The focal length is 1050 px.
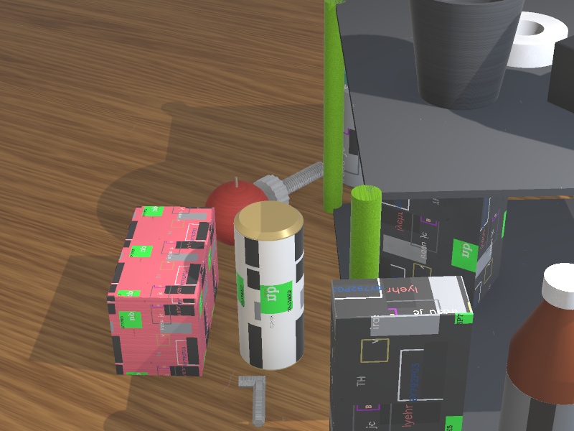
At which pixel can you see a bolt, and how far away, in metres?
(289, 184), 1.046 metres

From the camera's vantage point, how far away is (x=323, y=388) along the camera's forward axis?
0.826m

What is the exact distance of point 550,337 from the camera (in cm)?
63.6

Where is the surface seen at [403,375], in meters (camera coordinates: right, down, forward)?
(0.071, 0.098, 0.640)

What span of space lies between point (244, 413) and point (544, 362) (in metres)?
0.260

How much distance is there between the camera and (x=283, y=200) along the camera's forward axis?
1.026 meters

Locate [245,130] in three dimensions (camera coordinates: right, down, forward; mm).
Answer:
(-47, -97, 1197)

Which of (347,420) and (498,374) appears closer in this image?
(347,420)

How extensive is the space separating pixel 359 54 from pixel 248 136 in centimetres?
36.8

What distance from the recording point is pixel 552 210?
103.4cm

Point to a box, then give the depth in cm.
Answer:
[164, 292], 80.4 cm

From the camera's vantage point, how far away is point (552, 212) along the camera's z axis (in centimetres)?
103.0

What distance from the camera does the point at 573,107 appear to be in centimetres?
73.9

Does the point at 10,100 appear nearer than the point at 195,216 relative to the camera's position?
No

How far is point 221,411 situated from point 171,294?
0.098 metres

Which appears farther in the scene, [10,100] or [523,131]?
[10,100]

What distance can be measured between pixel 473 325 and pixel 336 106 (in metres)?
0.245

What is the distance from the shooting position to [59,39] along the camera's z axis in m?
1.429

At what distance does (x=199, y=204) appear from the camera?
1.062 meters
